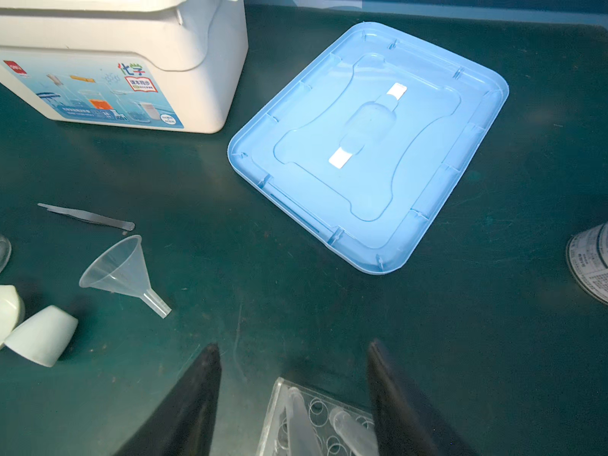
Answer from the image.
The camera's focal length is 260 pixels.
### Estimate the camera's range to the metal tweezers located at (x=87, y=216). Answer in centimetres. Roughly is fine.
29

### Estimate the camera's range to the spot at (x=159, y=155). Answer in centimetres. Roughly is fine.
33

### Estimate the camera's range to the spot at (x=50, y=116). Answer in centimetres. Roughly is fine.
33

